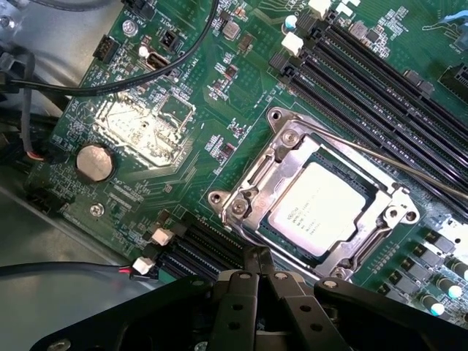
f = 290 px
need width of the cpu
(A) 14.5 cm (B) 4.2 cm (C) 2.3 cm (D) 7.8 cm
(B)
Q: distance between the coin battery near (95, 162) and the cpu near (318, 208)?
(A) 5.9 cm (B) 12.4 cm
(B)
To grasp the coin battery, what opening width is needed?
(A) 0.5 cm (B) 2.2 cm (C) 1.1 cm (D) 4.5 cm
(B)
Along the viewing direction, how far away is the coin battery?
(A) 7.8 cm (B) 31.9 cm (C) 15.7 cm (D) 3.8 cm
(C)
